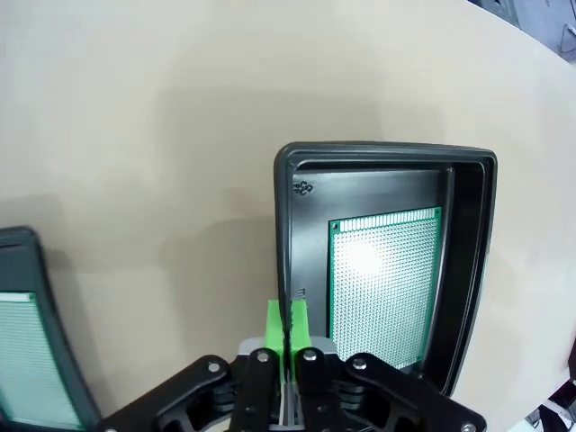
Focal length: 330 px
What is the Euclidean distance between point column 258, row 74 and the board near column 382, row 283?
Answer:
6 inches
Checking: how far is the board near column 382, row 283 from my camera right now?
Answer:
7 inches
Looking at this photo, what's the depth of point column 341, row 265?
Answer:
6 inches
